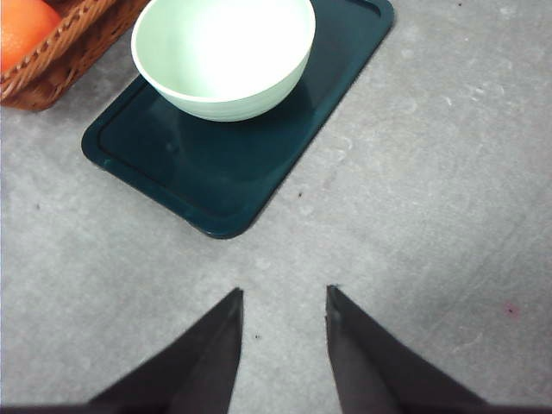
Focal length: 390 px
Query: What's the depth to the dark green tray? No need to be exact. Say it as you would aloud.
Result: thirty centimetres
